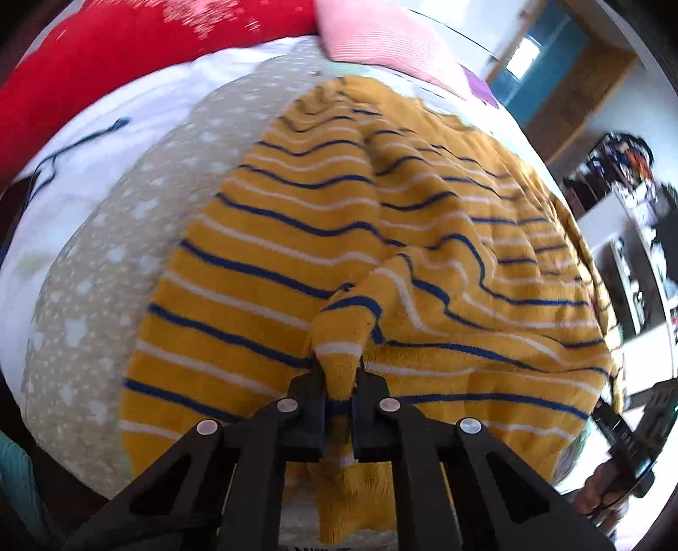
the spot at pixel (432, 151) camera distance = 230 mm
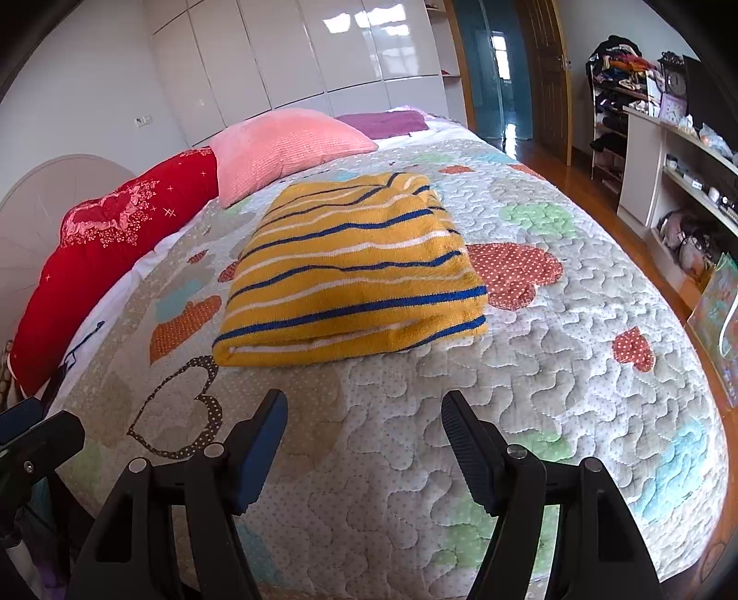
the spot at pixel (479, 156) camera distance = 458 mm
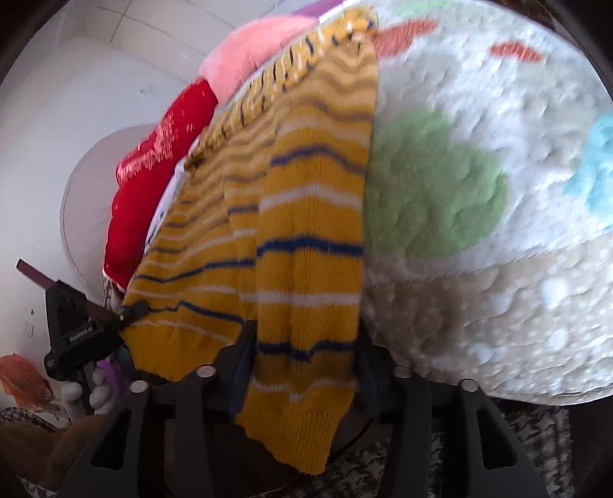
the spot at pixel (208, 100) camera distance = 672 mm
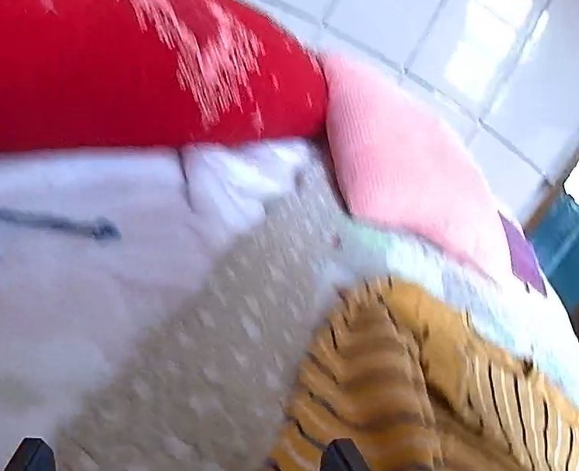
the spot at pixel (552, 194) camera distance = 2700 mm
